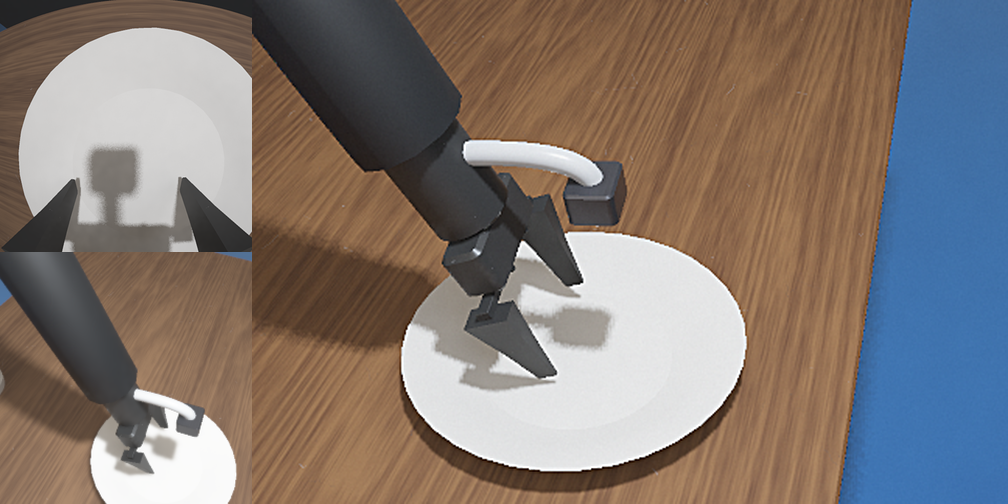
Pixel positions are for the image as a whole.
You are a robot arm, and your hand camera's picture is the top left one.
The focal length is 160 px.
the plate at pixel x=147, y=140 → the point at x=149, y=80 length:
1.9 inches
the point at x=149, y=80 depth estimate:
4.7 inches
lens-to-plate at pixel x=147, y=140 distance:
4.7 inches
